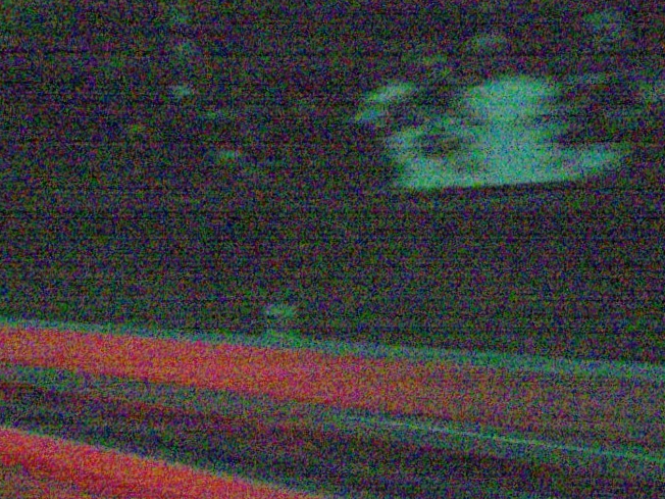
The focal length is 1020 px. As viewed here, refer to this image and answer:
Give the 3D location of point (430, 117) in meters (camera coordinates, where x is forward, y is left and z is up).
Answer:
(22.94, -2.25, 2.90)

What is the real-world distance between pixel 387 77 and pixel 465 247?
5.95 m

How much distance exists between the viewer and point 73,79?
31132mm

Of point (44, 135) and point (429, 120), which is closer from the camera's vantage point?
point (429, 120)

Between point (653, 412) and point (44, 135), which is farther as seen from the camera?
point (44, 135)

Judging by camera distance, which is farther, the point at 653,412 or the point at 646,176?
the point at 646,176

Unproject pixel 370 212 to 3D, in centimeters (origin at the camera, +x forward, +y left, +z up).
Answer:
(2462, -95, 87)

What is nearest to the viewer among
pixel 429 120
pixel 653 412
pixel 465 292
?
pixel 653 412

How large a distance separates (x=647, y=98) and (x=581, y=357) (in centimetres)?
629

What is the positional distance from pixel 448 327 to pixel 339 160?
15.7 feet

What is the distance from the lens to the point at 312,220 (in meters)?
23.5

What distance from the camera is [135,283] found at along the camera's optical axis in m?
30.0

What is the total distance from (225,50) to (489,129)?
7966mm

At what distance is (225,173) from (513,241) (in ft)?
27.9

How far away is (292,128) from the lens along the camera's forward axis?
22906 mm

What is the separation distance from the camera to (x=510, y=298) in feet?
66.2

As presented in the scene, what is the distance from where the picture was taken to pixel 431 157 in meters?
23.2

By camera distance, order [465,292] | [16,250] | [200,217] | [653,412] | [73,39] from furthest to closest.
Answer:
[16,250] → [200,217] → [73,39] → [465,292] → [653,412]

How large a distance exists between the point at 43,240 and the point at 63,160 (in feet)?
8.87

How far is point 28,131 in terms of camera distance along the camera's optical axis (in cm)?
3075

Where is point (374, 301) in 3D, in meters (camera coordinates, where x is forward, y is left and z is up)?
(22.43, -0.97, -1.11)

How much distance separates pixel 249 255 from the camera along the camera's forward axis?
26.1m

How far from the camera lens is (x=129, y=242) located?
30178 millimetres
